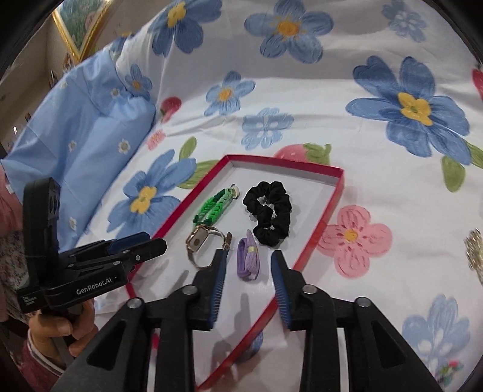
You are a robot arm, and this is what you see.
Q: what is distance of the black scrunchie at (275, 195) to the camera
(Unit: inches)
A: around 8.8 in
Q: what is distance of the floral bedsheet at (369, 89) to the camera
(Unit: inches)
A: around 9.7 in
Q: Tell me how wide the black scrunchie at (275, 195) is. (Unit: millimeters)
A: around 44 mm
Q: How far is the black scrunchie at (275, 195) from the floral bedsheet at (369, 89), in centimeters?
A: around 30.0 cm
